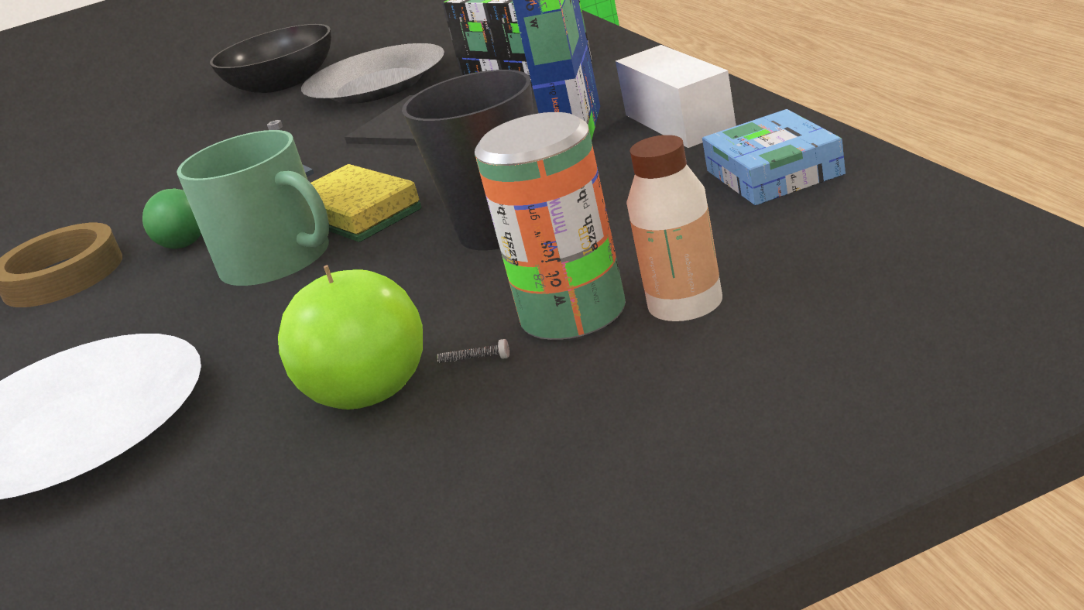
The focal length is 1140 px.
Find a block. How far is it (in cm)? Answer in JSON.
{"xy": [676, 94], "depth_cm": 87.1}
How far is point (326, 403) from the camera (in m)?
0.640
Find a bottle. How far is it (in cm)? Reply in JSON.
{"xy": [672, 231], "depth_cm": 63.7}
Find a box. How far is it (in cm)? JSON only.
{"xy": [773, 156], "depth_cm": 76.9}
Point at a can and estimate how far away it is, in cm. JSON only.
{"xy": [551, 225], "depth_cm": 63.3}
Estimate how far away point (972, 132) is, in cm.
243.3
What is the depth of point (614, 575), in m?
0.494
